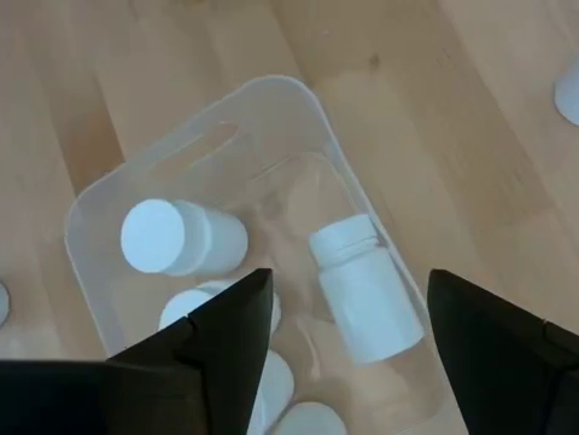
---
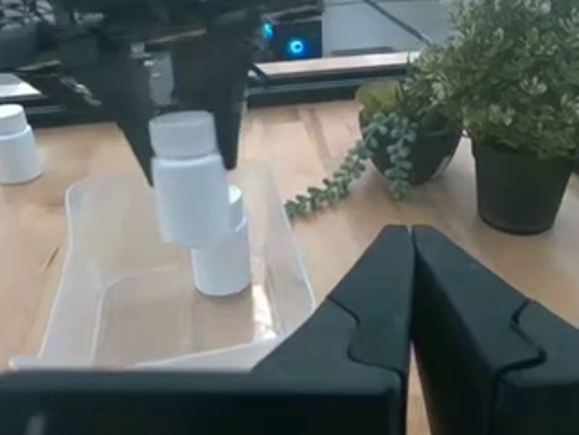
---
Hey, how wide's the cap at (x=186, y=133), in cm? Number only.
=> 3.3
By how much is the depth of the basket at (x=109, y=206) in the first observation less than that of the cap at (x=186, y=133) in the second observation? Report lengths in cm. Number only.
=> 11.9
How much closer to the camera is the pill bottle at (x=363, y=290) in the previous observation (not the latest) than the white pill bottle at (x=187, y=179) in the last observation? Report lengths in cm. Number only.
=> 12.0
